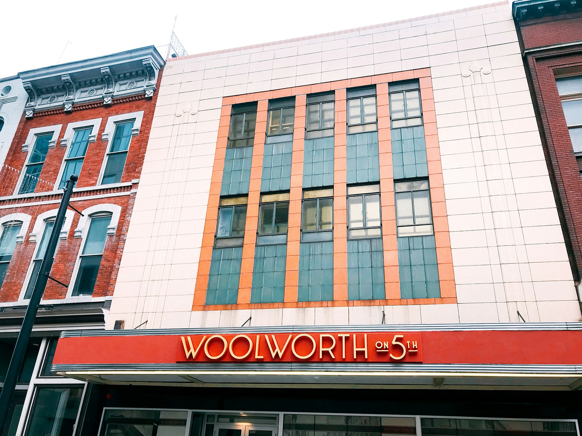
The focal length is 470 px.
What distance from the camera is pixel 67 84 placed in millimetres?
22234

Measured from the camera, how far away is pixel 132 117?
2073 cm

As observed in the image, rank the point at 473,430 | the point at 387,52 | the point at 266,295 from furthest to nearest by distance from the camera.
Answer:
the point at 387,52
the point at 266,295
the point at 473,430

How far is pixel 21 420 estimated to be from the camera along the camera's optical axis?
1571cm

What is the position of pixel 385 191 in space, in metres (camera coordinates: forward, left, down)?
(15.91, -3.19, -0.90)

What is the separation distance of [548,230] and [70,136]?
19.4 meters

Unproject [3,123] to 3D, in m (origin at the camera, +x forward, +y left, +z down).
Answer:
(22.83, 13.88, -4.56)

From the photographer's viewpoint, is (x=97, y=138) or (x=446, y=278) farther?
(x=97, y=138)

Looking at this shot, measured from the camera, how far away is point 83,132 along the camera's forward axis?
840 inches

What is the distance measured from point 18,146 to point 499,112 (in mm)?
20491

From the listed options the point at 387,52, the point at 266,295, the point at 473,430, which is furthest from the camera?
the point at 387,52

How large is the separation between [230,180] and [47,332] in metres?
8.37

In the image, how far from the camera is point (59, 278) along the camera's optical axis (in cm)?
1784

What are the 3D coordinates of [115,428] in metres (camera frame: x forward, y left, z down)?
(15.23, 5.65, 6.80)

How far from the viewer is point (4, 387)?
1100cm

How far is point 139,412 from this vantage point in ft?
49.6

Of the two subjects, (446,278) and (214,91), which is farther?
(214,91)

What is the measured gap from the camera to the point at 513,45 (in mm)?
16766

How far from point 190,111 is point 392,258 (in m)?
10.6

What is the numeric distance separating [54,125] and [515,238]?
65.3 feet

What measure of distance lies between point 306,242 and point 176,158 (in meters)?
6.73

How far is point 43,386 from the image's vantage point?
1620cm

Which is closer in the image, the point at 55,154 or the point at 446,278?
the point at 446,278
